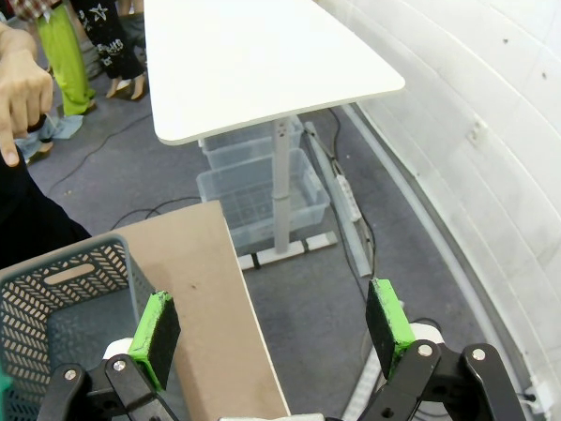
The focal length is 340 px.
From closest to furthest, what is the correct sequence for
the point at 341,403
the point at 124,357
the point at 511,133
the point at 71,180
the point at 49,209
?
the point at 124,357 < the point at 49,209 < the point at 511,133 < the point at 341,403 < the point at 71,180

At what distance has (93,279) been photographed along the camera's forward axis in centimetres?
42.2

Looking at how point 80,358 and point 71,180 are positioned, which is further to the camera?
point 71,180

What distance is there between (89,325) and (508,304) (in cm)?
142.1

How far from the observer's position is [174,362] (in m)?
0.412

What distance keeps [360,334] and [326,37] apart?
3.549ft

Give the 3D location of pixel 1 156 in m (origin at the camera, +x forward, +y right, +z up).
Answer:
(0.555, -0.600, 0.122)

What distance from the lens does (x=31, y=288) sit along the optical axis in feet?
1.253

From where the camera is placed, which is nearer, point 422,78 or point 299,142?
point 422,78

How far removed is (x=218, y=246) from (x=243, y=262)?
0.947 meters

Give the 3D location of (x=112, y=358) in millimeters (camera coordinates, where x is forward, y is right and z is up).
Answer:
(89, -51, -45)

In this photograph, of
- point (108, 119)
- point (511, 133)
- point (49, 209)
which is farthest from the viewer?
point (108, 119)

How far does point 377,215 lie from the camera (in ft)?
5.253

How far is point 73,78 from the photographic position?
1868 millimetres

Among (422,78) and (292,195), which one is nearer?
(422,78)

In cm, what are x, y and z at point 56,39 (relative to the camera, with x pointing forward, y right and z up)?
(157.3, -135.0, 104.5)

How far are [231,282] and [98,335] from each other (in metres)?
0.215

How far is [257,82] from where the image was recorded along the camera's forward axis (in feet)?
2.447

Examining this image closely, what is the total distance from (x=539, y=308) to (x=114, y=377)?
136.7 cm

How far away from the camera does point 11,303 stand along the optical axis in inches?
14.12

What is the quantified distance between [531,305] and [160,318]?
1.366 metres

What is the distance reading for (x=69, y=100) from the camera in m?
2.018

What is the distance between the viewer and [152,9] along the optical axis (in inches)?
42.44
